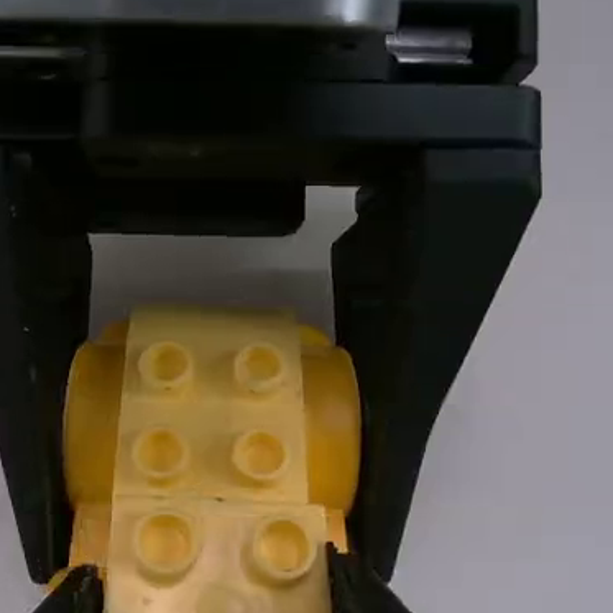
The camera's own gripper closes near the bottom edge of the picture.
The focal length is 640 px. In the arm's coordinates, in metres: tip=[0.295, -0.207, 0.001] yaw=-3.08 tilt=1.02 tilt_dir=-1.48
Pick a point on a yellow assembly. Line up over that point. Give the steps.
Yellow assembly: pixel (217, 506)
Going straight down, the gripper lands at: (217, 595)
Offset right in the image ≈ 0.000 m
Offset up in the image ≈ 0.011 m
Image right, in the arm's axes = (cos(yaw), sin(yaw)) = (cos(-3.08), sin(-3.08)) = (-0.998, -0.062)
Image up, in the arm's axes = (-sin(yaw), cos(yaw)) = (0.062, -0.998)
Move = offset right × image right + offset up × image up = 0.000 × (-0.998, -0.062) + 0.011 × (0.062, -0.998) = (0.001, -0.011) m
Goal = tip + move = (0.295, -0.207) + (0.001, -0.011) = (0.296, -0.218) m
Length of the move = √(0.001² + (-0.011)²) = 0.011 m
Lined up before the move (within 0.02 m)? 0.011 < 0.02, so yes
